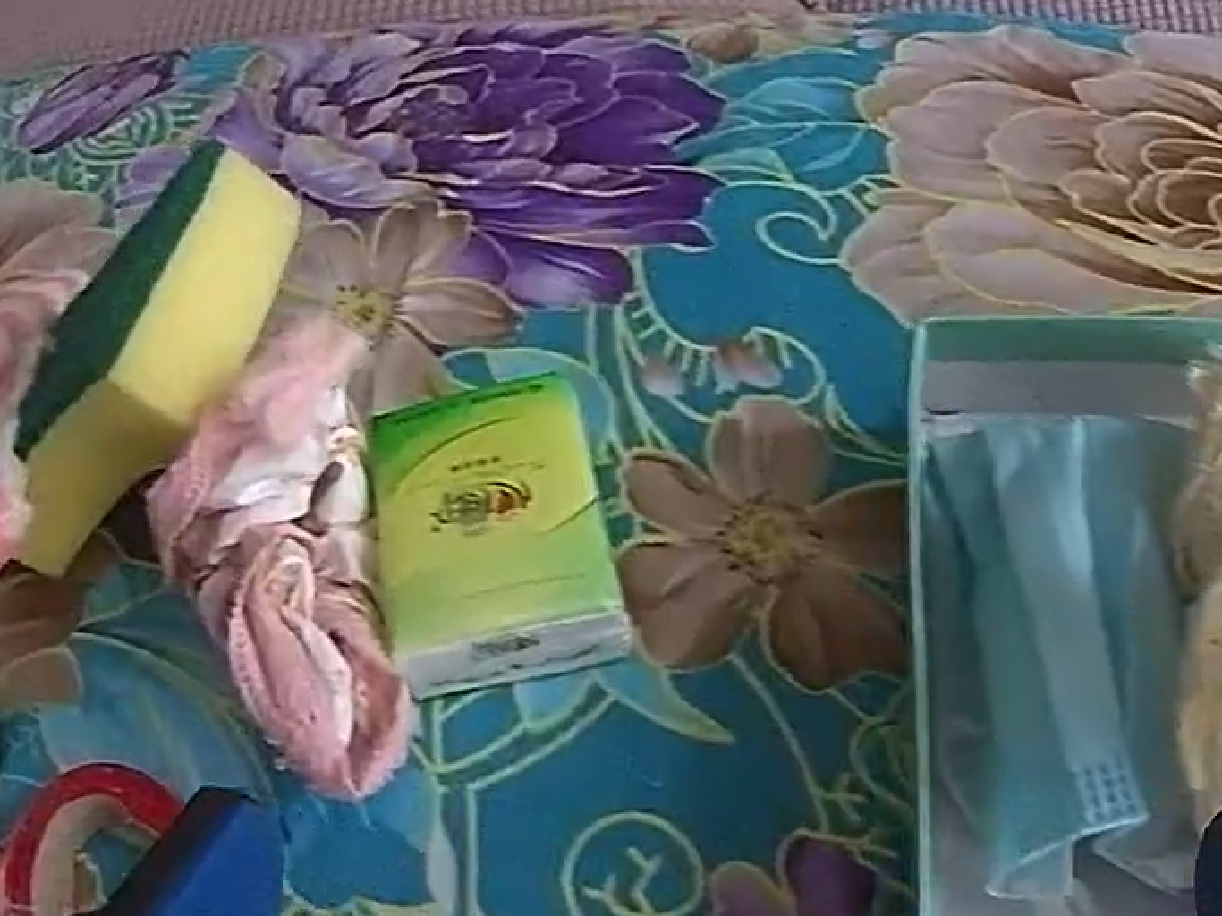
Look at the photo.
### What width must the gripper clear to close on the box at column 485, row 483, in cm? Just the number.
4.6

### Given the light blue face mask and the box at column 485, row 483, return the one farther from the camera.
box

